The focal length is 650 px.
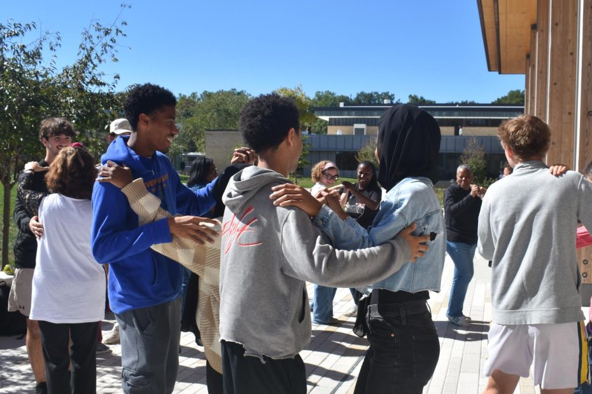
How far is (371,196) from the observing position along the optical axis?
7520mm

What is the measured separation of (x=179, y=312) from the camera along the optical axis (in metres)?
3.69

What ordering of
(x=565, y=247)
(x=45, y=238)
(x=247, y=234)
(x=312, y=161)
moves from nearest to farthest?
(x=247, y=234) < (x=565, y=247) < (x=45, y=238) < (x=312, y=161)

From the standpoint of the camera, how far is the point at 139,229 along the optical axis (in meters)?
3.19

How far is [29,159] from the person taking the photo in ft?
31.9

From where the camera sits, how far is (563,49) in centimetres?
974

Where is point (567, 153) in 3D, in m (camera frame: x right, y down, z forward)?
(4.24, -0.68, 9.92)

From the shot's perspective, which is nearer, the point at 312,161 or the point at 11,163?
the point at 11,163

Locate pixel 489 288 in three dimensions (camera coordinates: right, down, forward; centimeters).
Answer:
(308, 147, 1012)

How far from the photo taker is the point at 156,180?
3.61 metres

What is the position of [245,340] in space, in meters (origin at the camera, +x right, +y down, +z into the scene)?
(-0.20, 0.57, 2.56)

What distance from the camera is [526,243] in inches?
122

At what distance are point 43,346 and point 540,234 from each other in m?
3.27

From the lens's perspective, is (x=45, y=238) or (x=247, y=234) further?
(x=45, y=238)

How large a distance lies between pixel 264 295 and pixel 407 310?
63 centimetres

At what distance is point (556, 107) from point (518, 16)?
17.4 feet

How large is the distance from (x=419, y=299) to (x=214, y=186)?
1.69 meters

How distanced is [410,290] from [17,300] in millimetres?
3753

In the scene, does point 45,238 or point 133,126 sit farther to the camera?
point 45,238

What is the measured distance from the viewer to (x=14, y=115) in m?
8.87

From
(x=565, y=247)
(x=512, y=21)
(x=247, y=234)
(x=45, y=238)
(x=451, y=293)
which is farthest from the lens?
(x=512, y=21)

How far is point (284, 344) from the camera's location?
8.36ft

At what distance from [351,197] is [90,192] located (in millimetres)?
3117
